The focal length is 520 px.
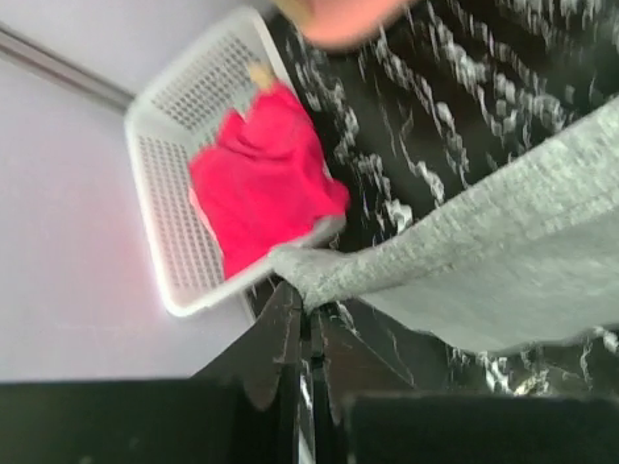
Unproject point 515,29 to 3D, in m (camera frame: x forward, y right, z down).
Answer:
(0.572, 0.234, -0.229)

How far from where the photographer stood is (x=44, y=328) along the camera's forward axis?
0.474 metres

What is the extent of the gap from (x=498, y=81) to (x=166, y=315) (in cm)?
47.1

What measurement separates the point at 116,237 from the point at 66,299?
0.126 meters

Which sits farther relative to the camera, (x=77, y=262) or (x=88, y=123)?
(x=88, y=123)

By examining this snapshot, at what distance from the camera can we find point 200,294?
0.656 metres

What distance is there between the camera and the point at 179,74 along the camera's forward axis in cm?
73.1

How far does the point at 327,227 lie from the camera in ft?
1.707

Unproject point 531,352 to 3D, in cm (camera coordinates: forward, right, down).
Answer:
(49.7, 21.6, 11.8)

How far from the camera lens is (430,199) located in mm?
586

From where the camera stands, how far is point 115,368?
51.3cm

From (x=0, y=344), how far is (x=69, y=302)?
0.088m

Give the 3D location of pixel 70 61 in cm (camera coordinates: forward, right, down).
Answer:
(71.5, -33.5, -23.9)

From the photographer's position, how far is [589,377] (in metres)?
0.467

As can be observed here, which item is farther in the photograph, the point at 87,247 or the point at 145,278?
the point at 145,278

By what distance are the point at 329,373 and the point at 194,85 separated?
727 millimetres

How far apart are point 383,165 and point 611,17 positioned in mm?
283

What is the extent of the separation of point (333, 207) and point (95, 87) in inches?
18.06

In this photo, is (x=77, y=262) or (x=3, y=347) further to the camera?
(x=77, y=262)

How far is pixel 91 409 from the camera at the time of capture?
3.2cm

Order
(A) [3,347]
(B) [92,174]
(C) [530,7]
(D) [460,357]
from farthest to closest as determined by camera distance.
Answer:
(B) [92,174], (C) [530,7], (D) [460,357], (A) [3,347]

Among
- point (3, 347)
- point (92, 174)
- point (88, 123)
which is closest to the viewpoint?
point (3, 347)

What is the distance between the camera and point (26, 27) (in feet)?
2.138
